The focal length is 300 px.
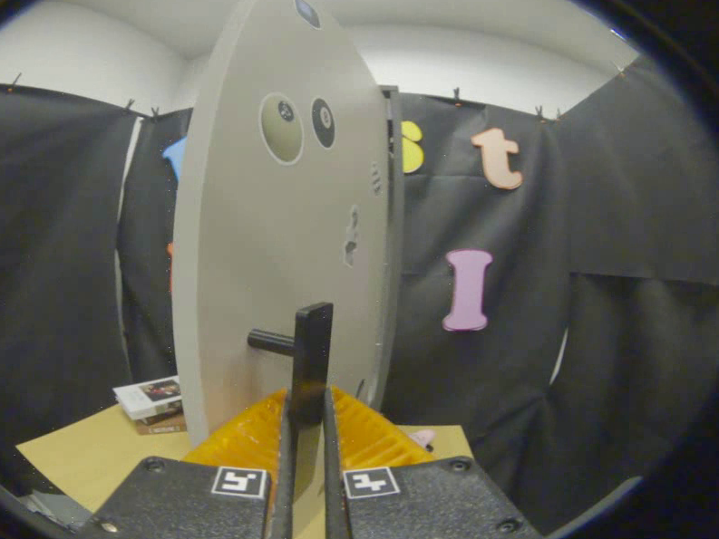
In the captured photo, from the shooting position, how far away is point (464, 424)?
0.995 m

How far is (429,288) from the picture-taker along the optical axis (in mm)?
971

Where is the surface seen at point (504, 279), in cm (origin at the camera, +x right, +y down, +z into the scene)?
(51.0, 3.3, 95.1)

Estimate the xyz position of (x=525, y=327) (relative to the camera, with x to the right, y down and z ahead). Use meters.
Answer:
(0.617, 0.227, 0.947)

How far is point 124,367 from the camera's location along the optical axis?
3.162 ft

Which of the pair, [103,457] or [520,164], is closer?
[103,457]

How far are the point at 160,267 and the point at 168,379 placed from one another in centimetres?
52.8

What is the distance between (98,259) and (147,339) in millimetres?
463

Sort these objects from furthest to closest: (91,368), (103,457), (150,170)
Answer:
(150,170)
(91,368)
(103,457)

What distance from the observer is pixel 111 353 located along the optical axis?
2.989 ft

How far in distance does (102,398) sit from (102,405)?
4.4cm

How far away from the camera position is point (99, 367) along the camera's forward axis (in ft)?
2.747

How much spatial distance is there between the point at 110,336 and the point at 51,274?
423mm

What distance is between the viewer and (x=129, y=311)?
1020mm

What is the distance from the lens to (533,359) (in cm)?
94.2

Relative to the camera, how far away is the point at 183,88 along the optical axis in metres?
1.348

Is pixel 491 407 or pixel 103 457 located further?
pixel 491 407
